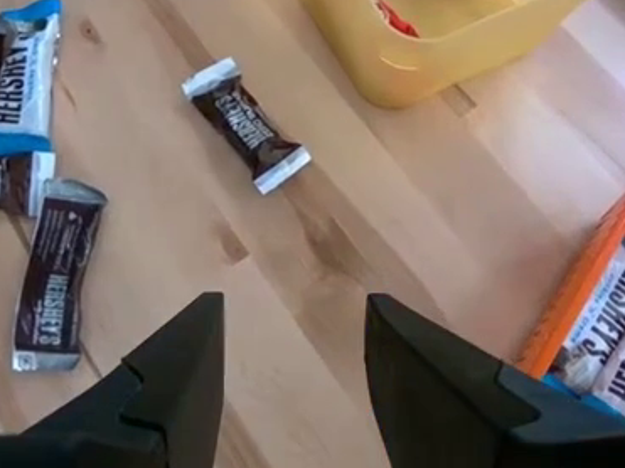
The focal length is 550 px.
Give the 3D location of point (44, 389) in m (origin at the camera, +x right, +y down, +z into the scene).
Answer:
(-0.117, 0.068, 0.228)

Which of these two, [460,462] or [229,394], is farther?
[229,394]

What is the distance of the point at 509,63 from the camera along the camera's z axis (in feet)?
1.01

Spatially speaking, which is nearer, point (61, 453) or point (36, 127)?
point (61, 453)

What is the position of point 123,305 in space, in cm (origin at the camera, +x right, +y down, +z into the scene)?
(-8.6, 3.3, 24.3)

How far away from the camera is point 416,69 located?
24.7 cm

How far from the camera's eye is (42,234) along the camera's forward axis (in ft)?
0.78

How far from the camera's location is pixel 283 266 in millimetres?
257

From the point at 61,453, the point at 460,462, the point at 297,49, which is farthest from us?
the point at 297,49

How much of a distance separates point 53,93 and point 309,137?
13.5 centimetres

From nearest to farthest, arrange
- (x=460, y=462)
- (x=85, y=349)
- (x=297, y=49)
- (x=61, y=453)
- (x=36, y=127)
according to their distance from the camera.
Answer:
1. (x=61, y=453)
2. (x=460, y=462)
3. (x=85, y=349)
4. (x=36, y=127)
5. (x=297, y=49)

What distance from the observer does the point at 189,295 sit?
0.25 meters

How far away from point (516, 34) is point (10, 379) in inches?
10.94

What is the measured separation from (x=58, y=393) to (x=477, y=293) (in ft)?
0.64

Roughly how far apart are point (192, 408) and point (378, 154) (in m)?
0.23

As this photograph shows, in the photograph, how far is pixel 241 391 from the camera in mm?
237

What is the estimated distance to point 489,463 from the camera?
0.219ft

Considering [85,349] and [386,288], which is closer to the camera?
[85,349]

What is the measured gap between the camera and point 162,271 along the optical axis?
9.84 inches

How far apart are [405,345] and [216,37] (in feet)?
0.82

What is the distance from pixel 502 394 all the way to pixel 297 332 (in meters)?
0.18

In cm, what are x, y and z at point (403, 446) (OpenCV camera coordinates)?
(1.4, 3.4, 8.9)

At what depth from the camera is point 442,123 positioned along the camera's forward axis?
0.955 ft
